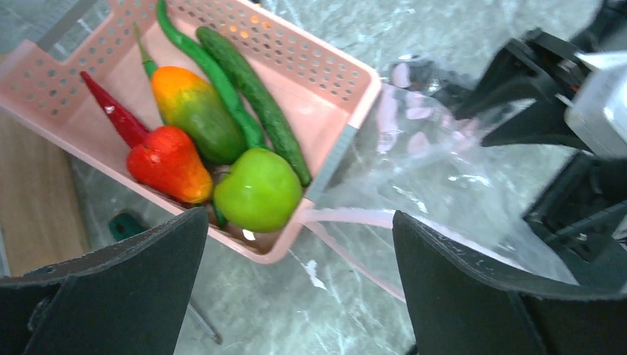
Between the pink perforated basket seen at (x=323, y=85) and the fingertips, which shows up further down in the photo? The fingertips are further down in the photo.
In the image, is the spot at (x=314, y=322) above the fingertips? No.
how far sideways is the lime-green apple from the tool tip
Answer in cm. 4.2 cm to the left, approximately.
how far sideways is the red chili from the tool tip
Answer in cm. 18.2 cm to the left, approximately.
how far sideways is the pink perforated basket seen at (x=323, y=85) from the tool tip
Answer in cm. 1.6 cm to the right, approximately.
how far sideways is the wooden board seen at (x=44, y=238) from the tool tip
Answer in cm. 25.5 cm to the left, approximately.
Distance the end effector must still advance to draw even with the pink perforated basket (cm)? That'd be 23.3 cm.
